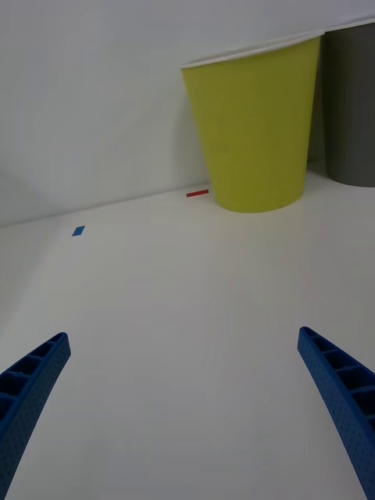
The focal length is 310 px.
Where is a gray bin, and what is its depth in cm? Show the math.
Pixel: (351, 101)
Edges: (347, 29), (347, 183)
Span in the image = 183 - 29 = 154 px
Real span ≈ 22.2 cm
Depth = focal length × real span / span in the image = 310 × 22.2 / 154 = 44.7 cm
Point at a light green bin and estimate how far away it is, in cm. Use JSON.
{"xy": [253, 129], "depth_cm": 42.3}
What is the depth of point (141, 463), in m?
0.218
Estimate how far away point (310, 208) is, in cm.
48.1
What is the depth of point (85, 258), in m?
0.507
